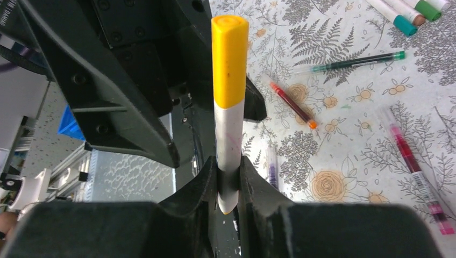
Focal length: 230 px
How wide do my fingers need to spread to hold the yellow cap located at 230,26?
It measures about 0.5 in.
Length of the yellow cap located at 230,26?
around 1.3 in
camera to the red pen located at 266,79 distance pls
Its depth is about 16.1 in.
